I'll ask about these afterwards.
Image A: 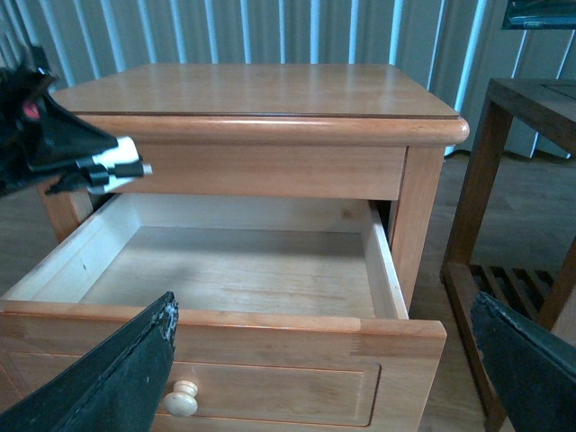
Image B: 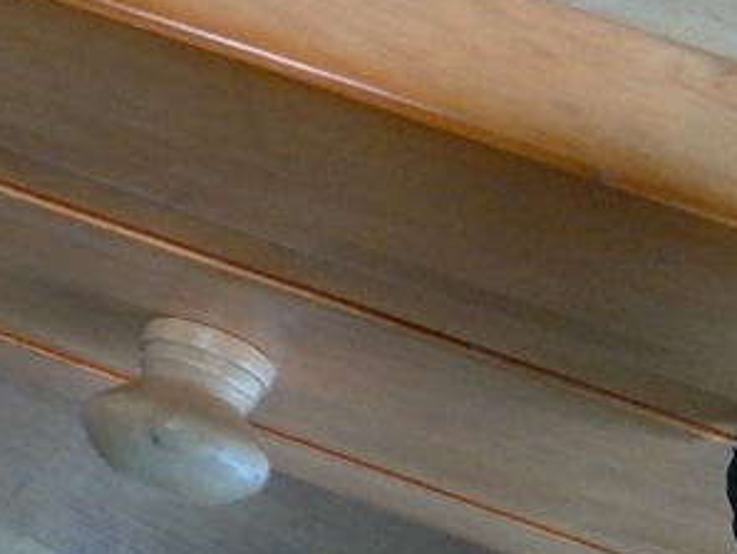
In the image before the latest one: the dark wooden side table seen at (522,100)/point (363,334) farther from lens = The dark wooden side table seen at (522,100)
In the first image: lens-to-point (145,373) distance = 8 cm
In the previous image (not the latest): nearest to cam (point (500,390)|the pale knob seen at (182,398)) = Point (500,390)
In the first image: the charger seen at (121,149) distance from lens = 25 cm
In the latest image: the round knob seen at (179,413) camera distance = 10 cm
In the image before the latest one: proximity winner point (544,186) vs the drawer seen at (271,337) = The drawer seen at (271,337)
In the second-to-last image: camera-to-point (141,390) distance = 8 cm
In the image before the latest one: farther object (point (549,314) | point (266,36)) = Point (266,36)
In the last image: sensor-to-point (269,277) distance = 10 cm
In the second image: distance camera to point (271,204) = 8 cm
